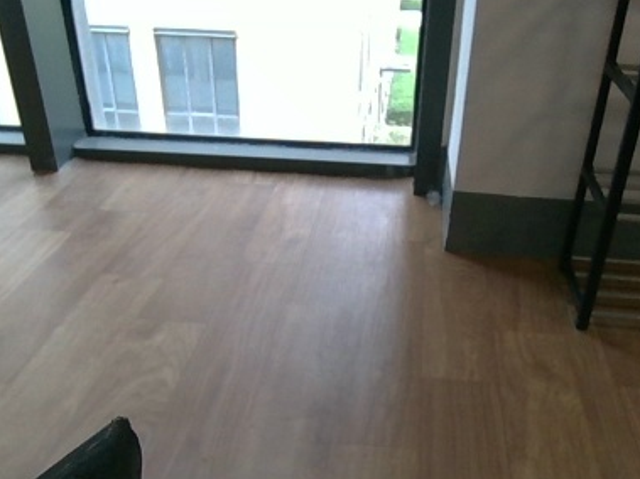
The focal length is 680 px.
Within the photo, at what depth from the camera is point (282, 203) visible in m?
1.376

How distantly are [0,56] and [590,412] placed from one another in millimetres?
1629

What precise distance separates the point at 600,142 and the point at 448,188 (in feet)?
0.890

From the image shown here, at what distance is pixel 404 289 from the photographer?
41.89 inches

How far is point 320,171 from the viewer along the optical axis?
1.556m

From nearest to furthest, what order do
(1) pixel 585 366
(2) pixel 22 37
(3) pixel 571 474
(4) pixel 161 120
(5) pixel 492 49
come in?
(3) pixel 571 474 < (1) pixel 585 366 < (5) pixel 492 49 < (2) pixel 22 37 < (4) pixel 161 120

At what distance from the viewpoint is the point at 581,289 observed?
1.042 metres

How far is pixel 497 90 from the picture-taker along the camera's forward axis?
110.6 cm

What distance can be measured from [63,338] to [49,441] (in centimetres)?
21.6

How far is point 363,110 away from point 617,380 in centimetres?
102.0

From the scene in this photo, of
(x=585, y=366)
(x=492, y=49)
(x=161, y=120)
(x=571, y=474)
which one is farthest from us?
(x=161, y=120)

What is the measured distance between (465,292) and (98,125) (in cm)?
114.4

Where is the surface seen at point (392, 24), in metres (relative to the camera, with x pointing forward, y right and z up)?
(1.595, 0.169, 0.494)

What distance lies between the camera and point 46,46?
59.95 inches

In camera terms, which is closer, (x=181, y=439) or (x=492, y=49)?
(x=181, y=439)

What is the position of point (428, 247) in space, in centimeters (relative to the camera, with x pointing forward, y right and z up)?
(119.4, 19.2, -1.4)

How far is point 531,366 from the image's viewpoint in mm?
878

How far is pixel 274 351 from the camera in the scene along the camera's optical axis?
926 mm

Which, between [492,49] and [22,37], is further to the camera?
[22,37]

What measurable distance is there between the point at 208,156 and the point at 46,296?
61.2 cm

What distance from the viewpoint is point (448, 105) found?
1.317 metres

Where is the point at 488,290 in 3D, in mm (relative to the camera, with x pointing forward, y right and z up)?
(1052, 267, -82)
